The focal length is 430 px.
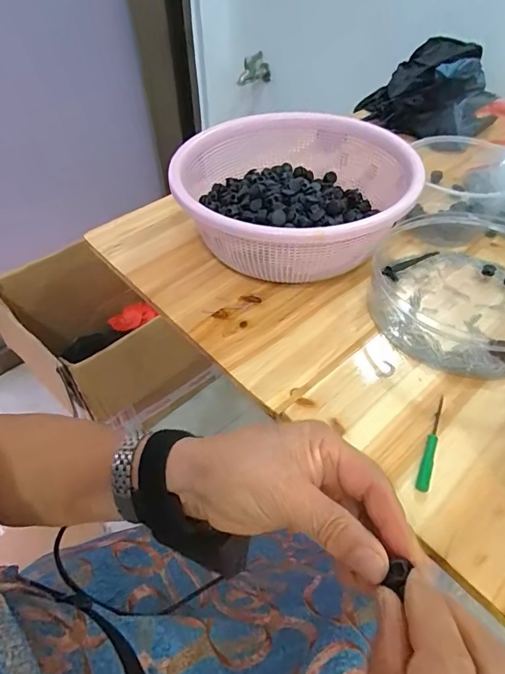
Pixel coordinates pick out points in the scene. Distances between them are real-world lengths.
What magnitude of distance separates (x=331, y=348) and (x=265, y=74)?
3.510ft

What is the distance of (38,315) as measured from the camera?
50.77 inches

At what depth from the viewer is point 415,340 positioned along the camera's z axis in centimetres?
43.7

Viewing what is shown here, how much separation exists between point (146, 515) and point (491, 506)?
255 mm

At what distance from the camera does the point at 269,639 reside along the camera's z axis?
1.689 feet

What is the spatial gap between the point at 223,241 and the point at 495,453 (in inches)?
12.66

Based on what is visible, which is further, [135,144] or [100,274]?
[100,274]

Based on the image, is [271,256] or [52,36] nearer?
[271,256]

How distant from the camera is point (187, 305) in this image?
49.1cm

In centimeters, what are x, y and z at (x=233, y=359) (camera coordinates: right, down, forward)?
(-1.9, 2.3, 43.5)

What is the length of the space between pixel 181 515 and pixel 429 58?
856 millimetres

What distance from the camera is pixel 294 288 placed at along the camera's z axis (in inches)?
19.81

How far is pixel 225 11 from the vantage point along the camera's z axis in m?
1.517

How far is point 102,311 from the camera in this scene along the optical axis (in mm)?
1446

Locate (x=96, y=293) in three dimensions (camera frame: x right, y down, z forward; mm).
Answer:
(-498, -137, 1381)

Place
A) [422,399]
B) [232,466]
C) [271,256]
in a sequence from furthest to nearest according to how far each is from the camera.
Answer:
[271,256] → [422,399] → [232,466]

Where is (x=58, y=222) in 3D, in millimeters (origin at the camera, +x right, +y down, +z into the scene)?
(-551, -325, 1229)

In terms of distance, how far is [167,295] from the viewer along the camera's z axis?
501mm

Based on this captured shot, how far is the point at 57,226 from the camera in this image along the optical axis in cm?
123.8

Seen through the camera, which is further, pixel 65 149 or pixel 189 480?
pixel 65 149

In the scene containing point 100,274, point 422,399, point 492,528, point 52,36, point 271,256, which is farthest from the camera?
point 100,274

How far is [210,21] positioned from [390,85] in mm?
1083

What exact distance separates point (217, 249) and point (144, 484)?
29.2 centimetres
